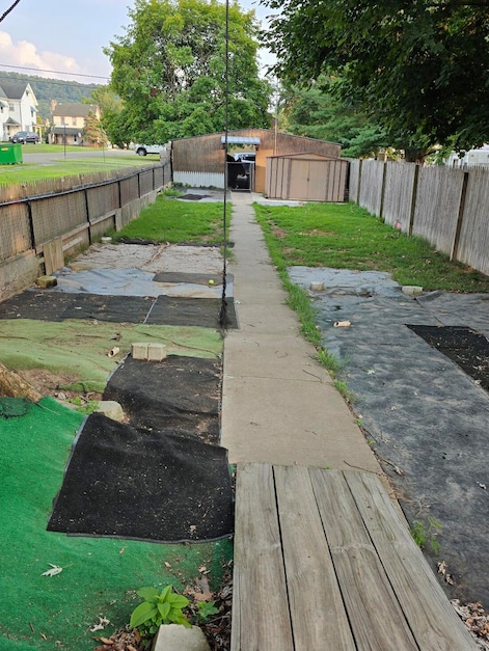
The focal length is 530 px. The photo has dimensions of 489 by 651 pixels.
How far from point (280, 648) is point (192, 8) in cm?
4656

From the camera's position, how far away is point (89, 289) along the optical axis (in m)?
8.48

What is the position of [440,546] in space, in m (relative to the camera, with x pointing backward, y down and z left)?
(-2.97, 1.25, -1.11)

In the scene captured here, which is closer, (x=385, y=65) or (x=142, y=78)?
(x=385, y=65)

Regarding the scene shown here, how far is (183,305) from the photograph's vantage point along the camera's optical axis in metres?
7.79

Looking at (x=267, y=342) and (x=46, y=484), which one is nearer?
(x=46, y=484)

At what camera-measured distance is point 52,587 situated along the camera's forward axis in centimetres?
239

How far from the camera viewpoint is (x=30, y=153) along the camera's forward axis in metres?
44.0

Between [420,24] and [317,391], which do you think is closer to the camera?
[317,391]

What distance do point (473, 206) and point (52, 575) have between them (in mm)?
10866

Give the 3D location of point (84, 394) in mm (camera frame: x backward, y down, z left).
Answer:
(-4513, 573, 1332)

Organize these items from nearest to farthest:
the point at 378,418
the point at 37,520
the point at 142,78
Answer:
the point at 37,520, the point at 378,418, the point at 142,78

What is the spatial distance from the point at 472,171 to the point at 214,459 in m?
9.90

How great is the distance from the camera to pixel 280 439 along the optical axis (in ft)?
13.2

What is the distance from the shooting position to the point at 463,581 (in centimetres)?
272

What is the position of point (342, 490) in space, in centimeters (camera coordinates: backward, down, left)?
(-315, 98, -58)

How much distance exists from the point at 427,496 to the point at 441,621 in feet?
4.55

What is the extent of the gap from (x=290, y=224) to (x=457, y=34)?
9.50m

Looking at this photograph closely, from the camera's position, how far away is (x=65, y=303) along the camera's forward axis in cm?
756

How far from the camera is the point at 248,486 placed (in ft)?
10.3

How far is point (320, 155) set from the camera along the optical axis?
2697 cm

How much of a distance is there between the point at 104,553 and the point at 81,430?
1146 mm

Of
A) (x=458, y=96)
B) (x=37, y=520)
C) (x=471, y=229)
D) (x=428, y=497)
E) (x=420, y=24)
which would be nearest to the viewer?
(x=37, y=520)
